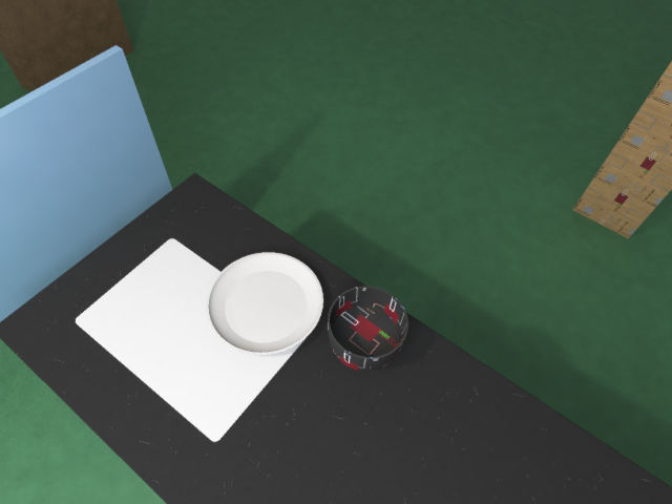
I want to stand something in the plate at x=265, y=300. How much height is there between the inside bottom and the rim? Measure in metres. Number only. 0.019
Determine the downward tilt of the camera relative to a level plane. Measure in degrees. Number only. 55
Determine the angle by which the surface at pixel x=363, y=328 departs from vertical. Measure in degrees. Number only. 90
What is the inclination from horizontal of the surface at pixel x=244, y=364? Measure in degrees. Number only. 0
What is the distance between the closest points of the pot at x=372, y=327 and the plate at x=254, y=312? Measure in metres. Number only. 0.020
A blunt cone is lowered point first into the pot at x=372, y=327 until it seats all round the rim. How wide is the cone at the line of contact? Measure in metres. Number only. 0.135
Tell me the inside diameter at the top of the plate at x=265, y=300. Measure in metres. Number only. 0.211
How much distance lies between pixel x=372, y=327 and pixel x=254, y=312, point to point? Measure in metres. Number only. 0.225
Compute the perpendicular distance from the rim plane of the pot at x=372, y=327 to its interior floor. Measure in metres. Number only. 0.062
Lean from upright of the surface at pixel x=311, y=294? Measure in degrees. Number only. 62
